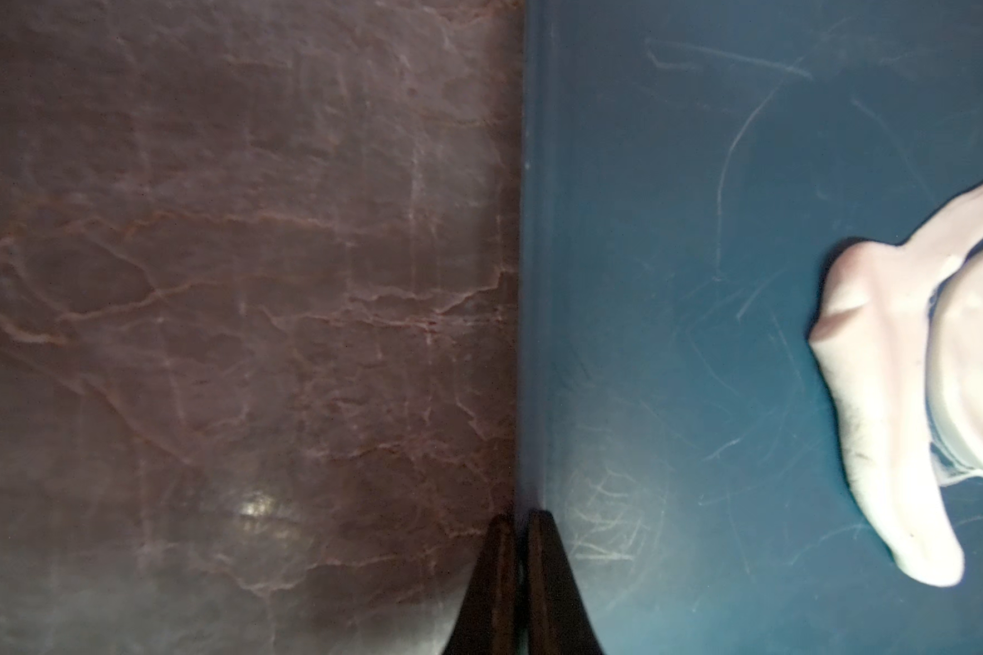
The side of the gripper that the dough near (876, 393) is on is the right.
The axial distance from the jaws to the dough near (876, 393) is 2.4 cm.
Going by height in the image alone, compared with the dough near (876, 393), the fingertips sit lower.
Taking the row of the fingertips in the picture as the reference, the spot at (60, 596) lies below it.
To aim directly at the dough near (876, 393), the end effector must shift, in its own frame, up.
